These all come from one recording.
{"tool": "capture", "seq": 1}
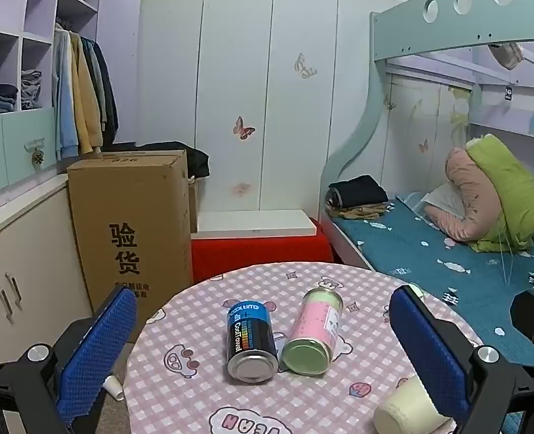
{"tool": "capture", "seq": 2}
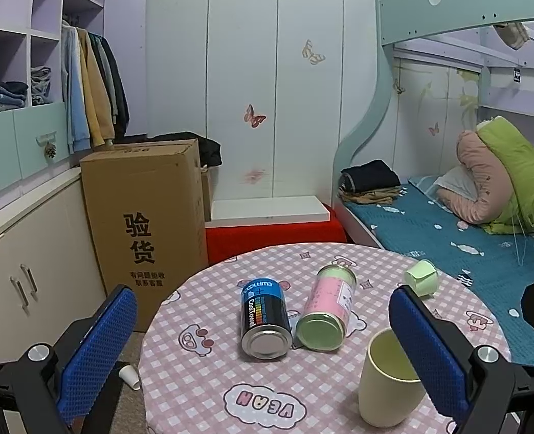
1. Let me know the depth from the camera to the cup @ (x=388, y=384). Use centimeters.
24.7 centimeters
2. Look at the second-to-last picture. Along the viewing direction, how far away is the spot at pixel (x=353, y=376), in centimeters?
39.8 centimeters
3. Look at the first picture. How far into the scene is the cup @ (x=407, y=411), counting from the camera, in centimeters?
26.6 centimeters
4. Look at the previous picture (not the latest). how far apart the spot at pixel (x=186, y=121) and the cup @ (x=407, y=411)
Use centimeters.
175.3 centimeters
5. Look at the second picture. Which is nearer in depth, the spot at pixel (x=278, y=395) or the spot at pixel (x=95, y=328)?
the spot at pixel (x=95, y=328)
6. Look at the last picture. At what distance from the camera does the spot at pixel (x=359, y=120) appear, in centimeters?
185.8 centimeters
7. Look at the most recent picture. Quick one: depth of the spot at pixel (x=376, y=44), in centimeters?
167.5 centimeters
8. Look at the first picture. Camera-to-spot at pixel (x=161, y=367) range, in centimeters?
39.9 centimeters
